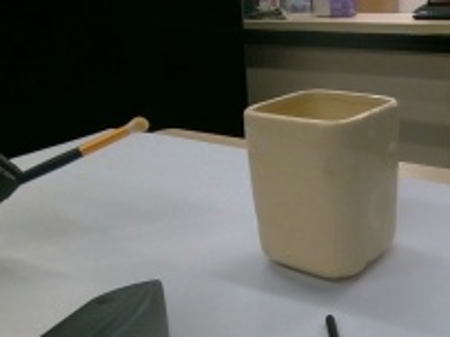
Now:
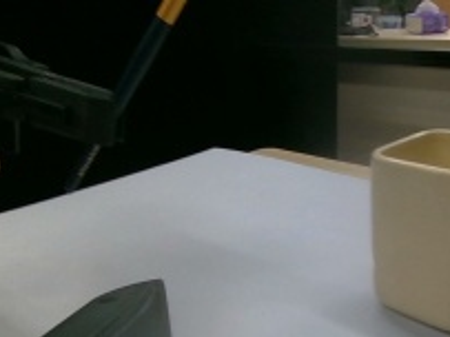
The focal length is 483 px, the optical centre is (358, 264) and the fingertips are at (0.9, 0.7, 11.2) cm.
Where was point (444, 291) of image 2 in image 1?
[322, 240]
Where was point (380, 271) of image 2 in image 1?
[262, 226]
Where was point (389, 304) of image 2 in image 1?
[274, 258]
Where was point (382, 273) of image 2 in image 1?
[264, 228]
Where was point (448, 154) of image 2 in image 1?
[321, 110]
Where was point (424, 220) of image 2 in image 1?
[295, 170]
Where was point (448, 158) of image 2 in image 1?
[319, 113]
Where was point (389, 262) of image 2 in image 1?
[269, 216]
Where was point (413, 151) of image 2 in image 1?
[285, 108]
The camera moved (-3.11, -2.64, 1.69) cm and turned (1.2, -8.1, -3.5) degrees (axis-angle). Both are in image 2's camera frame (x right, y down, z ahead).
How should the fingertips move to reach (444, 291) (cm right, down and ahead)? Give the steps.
Match in image 1: (322, 240)
Lens distortion: small
With the camera's turn undone = (322, 240) rotated by (-1.2, 8.1, 3.5) degrees = (392, 250)
Disparity in x = 392 - 444 = -52 px
Pixels from centre = 392 - 358 = 34 px
Depth = (focal length · move right - pixels from centre · move ahead) / disparity = (483 · (-3.11) - 34 · 1.69) / (-52) = (-1502.13 - 57.46) / (-52) = -1559.59 / (-52) = 30.0 cm
Right of the camera = (x - centre x) · depth / focal length = (444 - 358) · 30.0 / 483 = 5.3 cm
Down from the camera = (y - centre y) · depth / focal length = (291 - 264) · 30.0 / 483 = 1.7 cm
Offset = (right, down, depth) - fingertips = (5.3, 1.7, 30.0) - (0.9, 0.7, 11.2) = (4.4, 1.0, 18.8) cm
Between the fingers? no
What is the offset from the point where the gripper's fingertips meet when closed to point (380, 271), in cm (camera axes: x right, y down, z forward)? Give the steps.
Match in image 1: (262, 226)
Lens distortion: small
With the camera's turn undone = (262, 226) rotated by (-1.2, 8.1, 3.5) degrees = (334, 233)
Disparity in x = 334 - 380 = -46 px
Pixels from centre = 334 - 358 = -24 px
Depth = (focal length · move right - pixels from centre · move ahead) / disparity = (483 · (-3.11) - (-24) · 1.69) / (-46) = (-1502.13 - (-40.56)) / (-46) = -1461.57 / (-46) = 31.8 cm
Right of the camera = (x - centre x) · depth / focal length = (380 - 358) · 31.8 / 483 = 1.4 cm
Down from the camera = (y - centre y) · depth / focal length = (271 - 264) · 31.8 / 483 = 0.5 cm
Offset = (right, down, depth) - fingertips = (1.4, 0.5, 31.8) - (0.9, 0.7, 11.2) = (0.5, -0.2, 20.6) cm
Between the fingers? no
